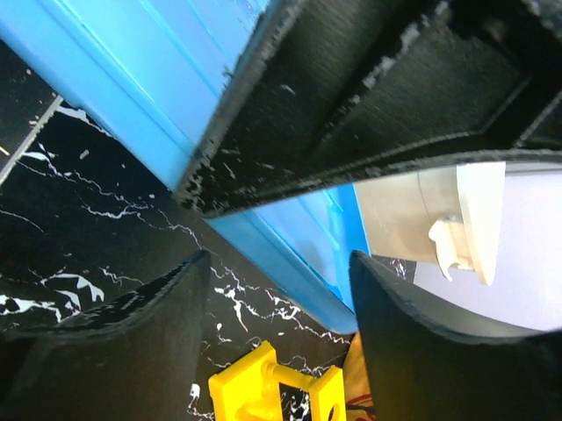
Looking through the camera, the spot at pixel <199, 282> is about 0.13 m away.
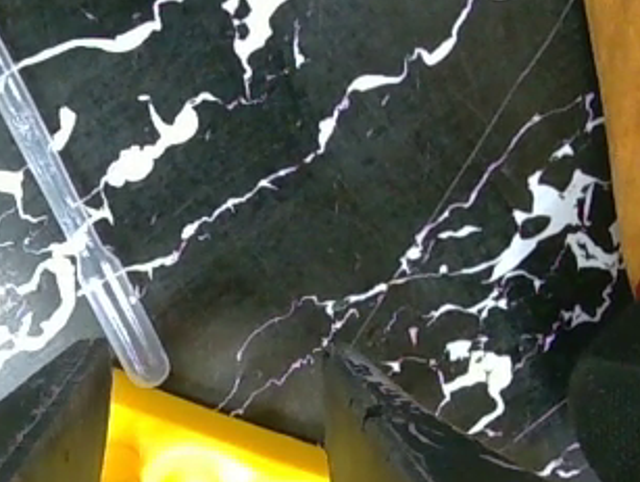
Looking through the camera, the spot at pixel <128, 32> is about 0.20 m away.
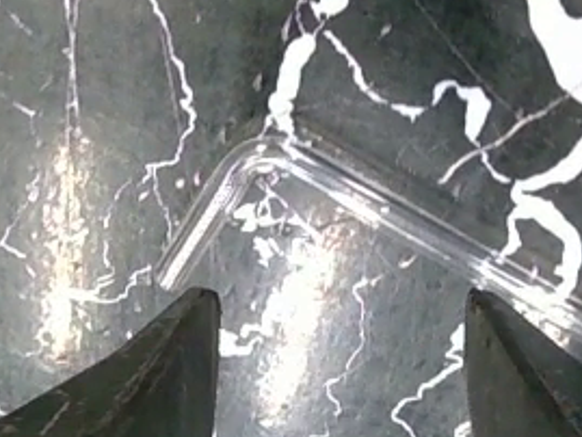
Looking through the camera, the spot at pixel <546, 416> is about 0.09 m away.
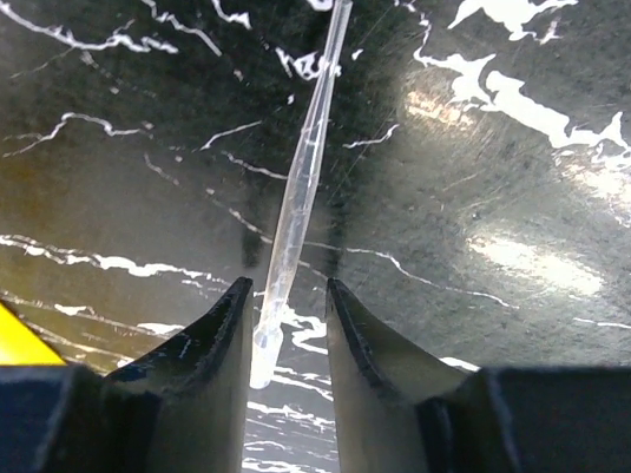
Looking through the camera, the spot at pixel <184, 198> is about 0.13 m away.
